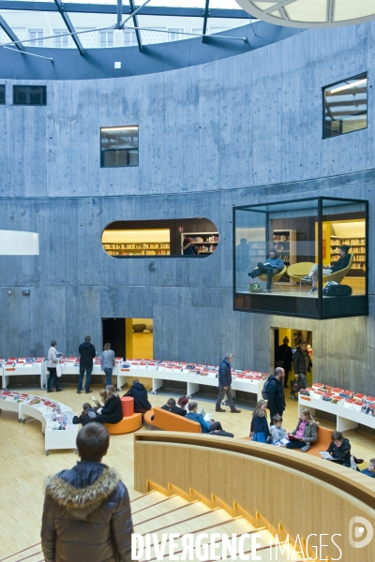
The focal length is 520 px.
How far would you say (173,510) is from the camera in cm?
669

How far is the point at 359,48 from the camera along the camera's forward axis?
35.7 feet

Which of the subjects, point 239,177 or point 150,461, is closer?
point 150,461

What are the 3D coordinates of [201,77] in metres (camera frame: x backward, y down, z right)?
(-14.12, -5.56, 0.37)

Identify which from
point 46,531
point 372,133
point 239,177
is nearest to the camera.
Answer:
point 46,531

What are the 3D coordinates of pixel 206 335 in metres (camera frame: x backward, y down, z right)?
(-14.30, 1.52, 0.53)

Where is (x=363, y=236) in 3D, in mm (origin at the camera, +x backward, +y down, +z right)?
(-10734, -923, 3644)

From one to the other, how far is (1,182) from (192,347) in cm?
742

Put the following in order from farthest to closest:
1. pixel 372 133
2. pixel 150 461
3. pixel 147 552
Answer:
pixel 372 133
pixel 150 461
pixel 147 552

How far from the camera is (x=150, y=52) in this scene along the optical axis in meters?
15.3

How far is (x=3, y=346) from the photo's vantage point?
1543 centimetres

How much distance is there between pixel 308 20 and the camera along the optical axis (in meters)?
6.71

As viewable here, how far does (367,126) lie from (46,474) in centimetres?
913

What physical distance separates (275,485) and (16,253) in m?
4.68

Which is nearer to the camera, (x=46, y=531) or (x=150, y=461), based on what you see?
(x=46, y=531)

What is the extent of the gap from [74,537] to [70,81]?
48.4 ft

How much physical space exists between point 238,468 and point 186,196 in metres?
9.41

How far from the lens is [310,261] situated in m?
10.2

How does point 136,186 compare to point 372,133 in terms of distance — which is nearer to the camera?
point 372,133

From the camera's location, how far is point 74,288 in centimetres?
1538

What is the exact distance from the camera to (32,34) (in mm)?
16562

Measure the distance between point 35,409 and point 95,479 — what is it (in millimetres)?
8959

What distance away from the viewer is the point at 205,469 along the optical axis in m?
6.84
